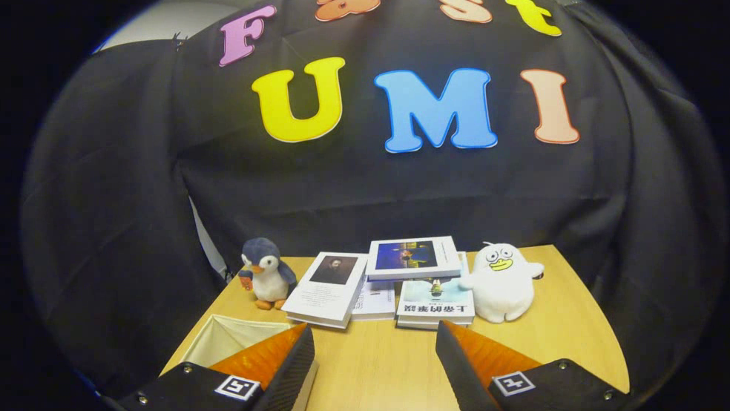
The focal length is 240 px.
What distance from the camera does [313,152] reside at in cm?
81.2

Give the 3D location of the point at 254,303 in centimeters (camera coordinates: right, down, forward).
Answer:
(-35.6, 34.1, 65.4)

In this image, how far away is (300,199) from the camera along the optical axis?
2.922 feet

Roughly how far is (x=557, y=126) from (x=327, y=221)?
36.79 inches

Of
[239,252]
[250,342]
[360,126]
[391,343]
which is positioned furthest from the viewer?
[239,252]

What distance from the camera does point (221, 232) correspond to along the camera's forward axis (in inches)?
40.30

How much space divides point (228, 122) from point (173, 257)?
2.325ft

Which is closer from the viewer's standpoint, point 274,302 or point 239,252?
point 274,302

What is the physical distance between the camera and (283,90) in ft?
2.386

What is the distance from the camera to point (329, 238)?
93.8cm

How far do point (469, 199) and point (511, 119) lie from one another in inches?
13.87

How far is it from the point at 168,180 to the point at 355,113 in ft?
2.811

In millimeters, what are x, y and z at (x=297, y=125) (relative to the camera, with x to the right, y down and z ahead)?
(-232, -319, 778)

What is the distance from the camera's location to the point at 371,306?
1.816 feet

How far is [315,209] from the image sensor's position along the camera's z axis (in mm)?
897

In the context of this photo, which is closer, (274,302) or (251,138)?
(274,302)

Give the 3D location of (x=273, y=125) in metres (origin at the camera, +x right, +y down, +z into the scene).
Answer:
(-0.325, -0.336, 0.786)

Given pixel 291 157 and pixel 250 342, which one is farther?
pixel 291 157

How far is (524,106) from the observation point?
1.993 ft

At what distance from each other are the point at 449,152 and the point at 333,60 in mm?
521

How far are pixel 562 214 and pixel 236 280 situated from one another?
4.127 feet

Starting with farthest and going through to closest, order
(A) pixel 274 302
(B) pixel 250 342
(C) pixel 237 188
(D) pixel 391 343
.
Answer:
(C) pixel 237 188, (A) pixel 274 302, (D) pixel 391 343, (B) pixel 250 342

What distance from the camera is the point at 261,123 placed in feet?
2.584
